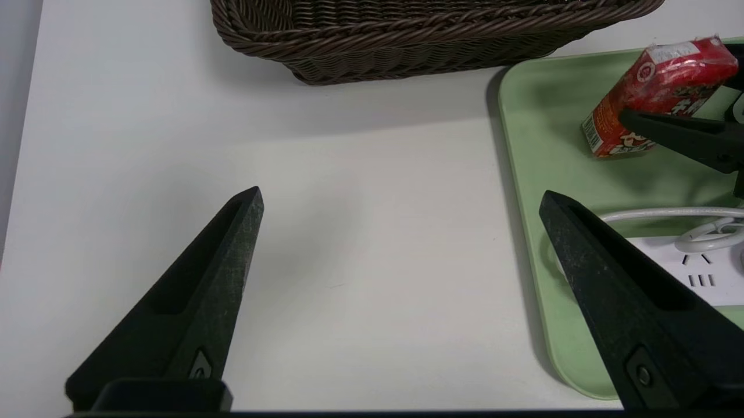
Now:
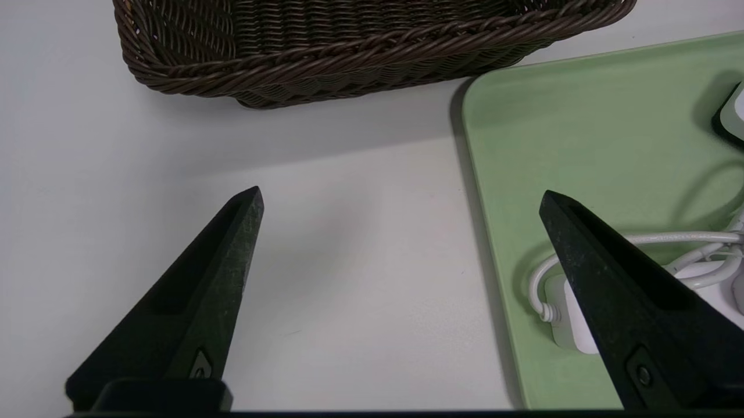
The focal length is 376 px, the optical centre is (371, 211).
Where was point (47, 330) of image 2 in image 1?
[111, 272]
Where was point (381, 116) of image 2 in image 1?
[423, 97]
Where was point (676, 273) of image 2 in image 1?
[692, 240]
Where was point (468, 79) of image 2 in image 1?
[504, 68]
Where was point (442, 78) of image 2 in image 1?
[480, 65]
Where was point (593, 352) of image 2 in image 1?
hidden
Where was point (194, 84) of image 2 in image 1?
[275, 48]
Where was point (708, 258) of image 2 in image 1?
[719, 230]
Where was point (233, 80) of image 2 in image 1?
[310, 47]
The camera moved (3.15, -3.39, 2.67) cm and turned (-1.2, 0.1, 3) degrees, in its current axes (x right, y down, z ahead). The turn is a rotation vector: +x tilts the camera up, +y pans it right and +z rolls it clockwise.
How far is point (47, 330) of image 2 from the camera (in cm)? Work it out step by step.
In image 1: (111, 272)
Lens distortion: small
With the camera's turn undone = (111, 272) rotated by (1.2, -0.1, -3) degrees = (114, 278)
Disparity in x = 114 - 47 = 67 px
Pixels from centre = 114 - 371 = -257 px
Depth = (focal length * move right - pixels from centre * move ahead) / disparity = (376 * 3.15 - (-257) * 2.67) / 67 = (1184.4 - (-686.19)) / 67 = 1870.59 / 67 = 27.9 cm
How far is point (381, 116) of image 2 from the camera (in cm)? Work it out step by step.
In image 1: (423, 97)
Lens distortion: small
With the camera's turn undone = (423, 97) rotated by (1.2, -0.1, -3) degrees = (416, 86)
Disparity in x = 416 - 381 = 35 px
Pixels from centre = 416 - 371 = 45 px
Depth = (focal length * move right - pixels from centre * move ahead) / disparity = (376 * 3.15 - 45 * 2.67) / 35 = (1184.4 - 120.15) / 35 = 1064.25 / 35 = 30.4 cm
